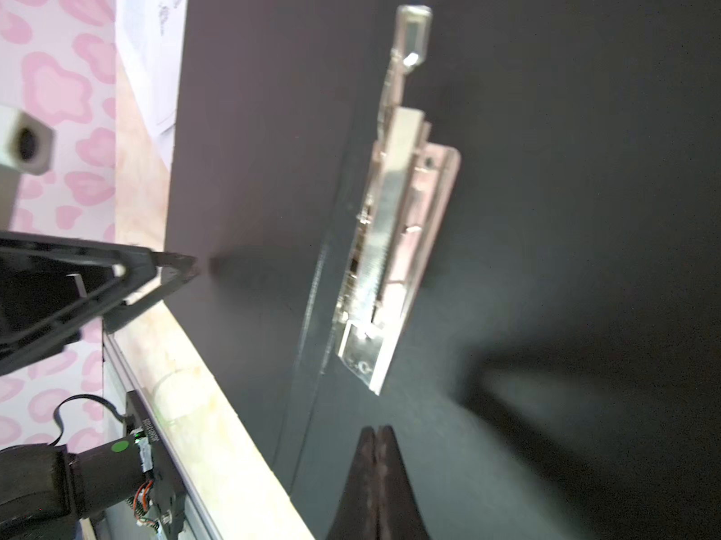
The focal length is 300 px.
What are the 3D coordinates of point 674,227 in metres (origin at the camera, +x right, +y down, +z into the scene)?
(0.073, -0.009, 0.066)

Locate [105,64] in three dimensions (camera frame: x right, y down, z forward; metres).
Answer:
(-0.407, -0.310, 0.508)

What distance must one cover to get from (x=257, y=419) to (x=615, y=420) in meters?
0.194

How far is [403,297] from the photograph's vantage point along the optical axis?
0.390ft

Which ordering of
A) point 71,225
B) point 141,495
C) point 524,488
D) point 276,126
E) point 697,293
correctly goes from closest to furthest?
point 697,293
point 524,488
point 276,126
point 141,495
point 71,225

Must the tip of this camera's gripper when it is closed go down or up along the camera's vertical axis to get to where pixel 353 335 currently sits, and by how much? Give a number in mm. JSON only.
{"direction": "up", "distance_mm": 23}

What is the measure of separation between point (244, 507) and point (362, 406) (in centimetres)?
16.8

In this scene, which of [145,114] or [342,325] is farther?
[145,114]

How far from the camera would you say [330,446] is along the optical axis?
0.153 metres

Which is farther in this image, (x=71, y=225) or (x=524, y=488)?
(x=71, y=225)

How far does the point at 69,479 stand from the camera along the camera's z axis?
1.044 feet

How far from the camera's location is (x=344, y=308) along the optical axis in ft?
0.462

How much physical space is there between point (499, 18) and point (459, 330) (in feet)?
0.303

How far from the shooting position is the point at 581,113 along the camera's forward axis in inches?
3.02

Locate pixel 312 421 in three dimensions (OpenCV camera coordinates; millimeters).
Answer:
(-25, 76, 162)

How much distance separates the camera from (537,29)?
0.083 metres

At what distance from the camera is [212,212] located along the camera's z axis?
234 mm

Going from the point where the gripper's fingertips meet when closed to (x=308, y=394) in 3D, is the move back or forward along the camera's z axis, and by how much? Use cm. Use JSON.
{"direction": "forward", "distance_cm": 6.8}

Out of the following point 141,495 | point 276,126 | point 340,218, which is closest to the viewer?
point 340,218

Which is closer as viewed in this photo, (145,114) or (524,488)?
(524,488)

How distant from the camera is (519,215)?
88 millimetres

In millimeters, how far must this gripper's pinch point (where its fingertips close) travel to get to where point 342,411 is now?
55

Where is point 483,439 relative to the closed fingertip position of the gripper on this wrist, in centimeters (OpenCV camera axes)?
(3.8, 0.2, 0.5)

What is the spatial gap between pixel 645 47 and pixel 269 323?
0.186 meters

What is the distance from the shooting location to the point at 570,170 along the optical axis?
79mm

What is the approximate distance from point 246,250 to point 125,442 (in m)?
0.326

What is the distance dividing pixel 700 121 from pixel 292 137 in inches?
5.94
